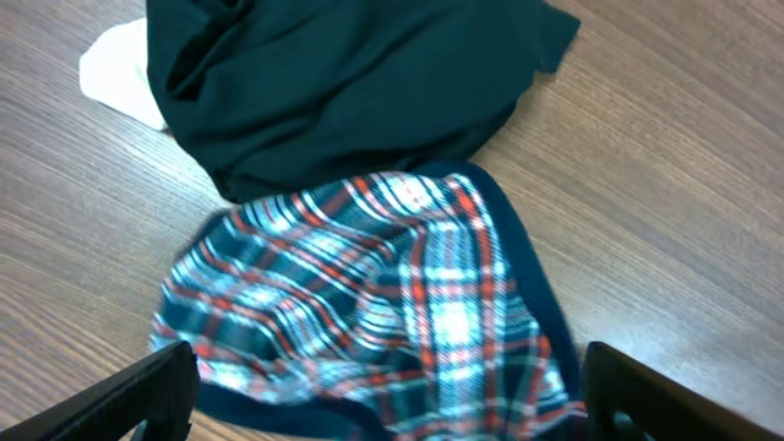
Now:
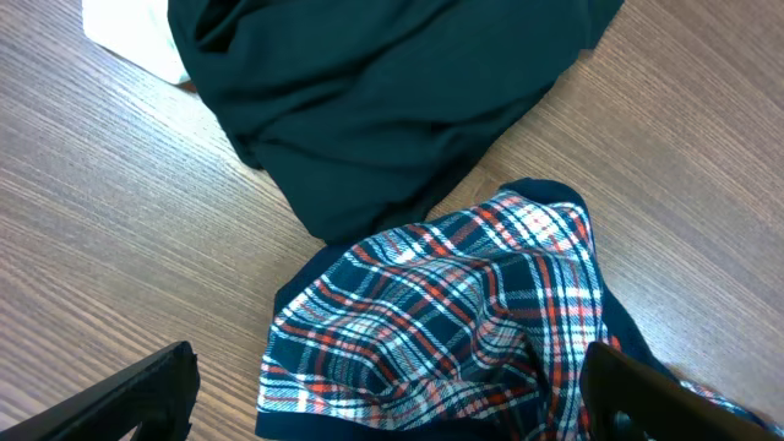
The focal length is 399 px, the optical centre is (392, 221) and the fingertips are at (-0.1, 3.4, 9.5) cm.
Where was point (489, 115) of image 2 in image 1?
[446, 141]
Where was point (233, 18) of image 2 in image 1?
[201, 69]
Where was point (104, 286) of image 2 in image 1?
[97, 318]
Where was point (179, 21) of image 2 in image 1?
[154, 75]
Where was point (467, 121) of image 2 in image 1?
[422, 148]
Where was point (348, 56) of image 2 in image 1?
[308, 95]
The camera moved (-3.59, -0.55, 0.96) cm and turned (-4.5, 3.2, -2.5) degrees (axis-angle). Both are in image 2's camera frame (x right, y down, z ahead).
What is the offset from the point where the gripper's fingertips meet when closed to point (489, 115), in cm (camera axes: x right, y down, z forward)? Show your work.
Match in image 1: (446, 141)
Lens distortion: small
With the camera's turn undone = (446, 141) rotated by (4.5, -3.2, 2.5) degrees = (428, 110)
Disparity in x = 428 − 489 = -61 px
Pixels from centre = 428 − 392 = 36 px
Depth = (focal length × move right − pixels from centre × move ahead) ÷ disparity = (399 × (-3.59) − 36 × 0.96) ÷ (-61) = (-1432.41 − 34.56) ÷ (-61) = -1466.97 ÷ (-61) = 24.0 cm
Right of the camera = (x − centre x) × depth ÷ focal length = (489 − 392) × 24.0 ÷ 399 = 5.8 cm
Down from the camera = (y − centre y) × depth ÷ focal length = (115 − 221) × 24.0 ÷ 399 = -6.4 cm
Offset = (right, down, depth) − fingertips = (5.8, -6.4, 24.0) − (-0.1, 3.4, 9.5) = (5.9, -9.8, 14.5) cm
Is that point where the fingertips would close? no
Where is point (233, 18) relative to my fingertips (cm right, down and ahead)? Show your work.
Match in image 1: (201, 69)
Lens distortion: small
With the camera's turn undone = (201, 69) rotated by (4.5, -3.2, 2.5) degrees = (173, 17)
Disparity in x = 173 − 233 = -60 px
Pixels from centre = 173 − 392 = -219 px
Depth = (focal length × move right − pixels from centre × move ahead) ÷ disparity = (399 × (-3.59) − (-219) × 0.96) ÷ (-60) = (-1432.41 − (-210.24)) ÷ (-60) = -1222.17 ÷ (-60) = 20.4 cm
Right of the camera = (x − centre x) × depth ÷ focal length = (233 − 392) × 20.4 ÷ 399 = -8.1 cm
Down from the camera = (y − centre y) × depth ÷ focal length = (18 − 221) × 20.4 ÷ 399 = -10.4 cm
Offset = (right, down, depth) − fingertips = (-8.1, -10.4, 20.4) − (-0.1, 3.4, 9.5) = (-8.0, -13.8, 10.9) cm
Is that point where the fingertips would close? no
